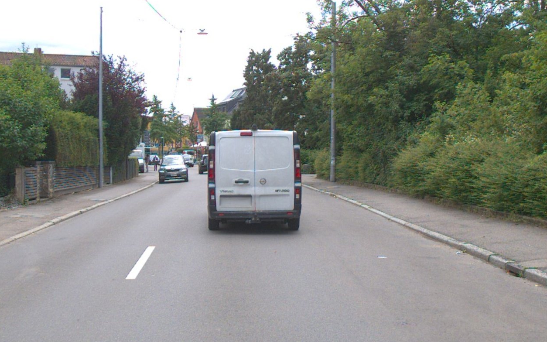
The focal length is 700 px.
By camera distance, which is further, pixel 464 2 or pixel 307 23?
pixel 307 23

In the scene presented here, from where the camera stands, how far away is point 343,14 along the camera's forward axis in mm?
31432

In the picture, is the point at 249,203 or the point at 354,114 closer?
the point at 249,203

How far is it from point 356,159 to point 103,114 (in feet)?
39.7

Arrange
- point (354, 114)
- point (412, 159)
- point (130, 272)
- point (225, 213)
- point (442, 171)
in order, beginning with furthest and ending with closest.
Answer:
1. point (354, 114)
2. point (412, 159)
3. point (442, 171)
4. point (225, 213)
5. point (130, 272)

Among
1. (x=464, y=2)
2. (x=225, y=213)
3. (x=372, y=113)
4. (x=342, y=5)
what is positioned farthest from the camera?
(x=342, y=5)

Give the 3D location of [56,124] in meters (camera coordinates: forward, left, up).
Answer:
(24.96, 7.77, 1.59)

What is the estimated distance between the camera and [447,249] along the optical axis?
1219cm

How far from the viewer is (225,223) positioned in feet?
44.6

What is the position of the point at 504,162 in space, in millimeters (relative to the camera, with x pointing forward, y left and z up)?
(16044, -5182, 176)

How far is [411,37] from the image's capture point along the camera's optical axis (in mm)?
26224

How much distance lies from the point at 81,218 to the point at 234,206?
708cm

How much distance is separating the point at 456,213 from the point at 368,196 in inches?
260

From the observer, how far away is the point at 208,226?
1538 centimetres

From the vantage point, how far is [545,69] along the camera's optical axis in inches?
634

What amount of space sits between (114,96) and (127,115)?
1212 mm

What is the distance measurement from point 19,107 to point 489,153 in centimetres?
1351

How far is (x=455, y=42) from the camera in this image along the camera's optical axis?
2595 centimetres

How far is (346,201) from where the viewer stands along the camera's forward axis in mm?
22946

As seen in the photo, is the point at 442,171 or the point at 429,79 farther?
the point at 429,79

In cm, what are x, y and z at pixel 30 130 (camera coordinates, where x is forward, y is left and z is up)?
(2168, 757, 119)

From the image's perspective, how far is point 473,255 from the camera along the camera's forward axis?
11.6 meters

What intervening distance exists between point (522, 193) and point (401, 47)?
13.8 metres
